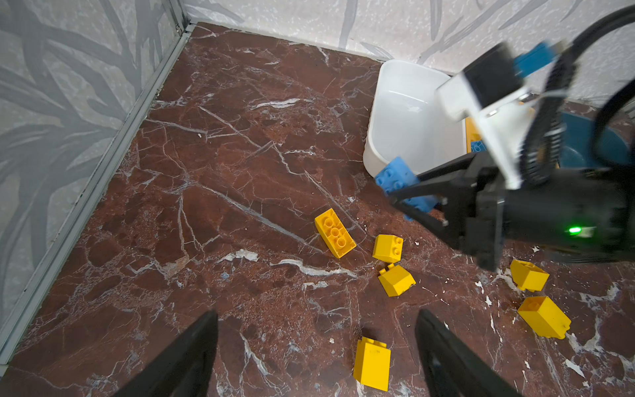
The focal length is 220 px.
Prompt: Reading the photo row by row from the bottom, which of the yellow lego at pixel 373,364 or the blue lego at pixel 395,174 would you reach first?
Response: the yellow lego

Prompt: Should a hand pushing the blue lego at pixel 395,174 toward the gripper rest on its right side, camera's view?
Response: yes

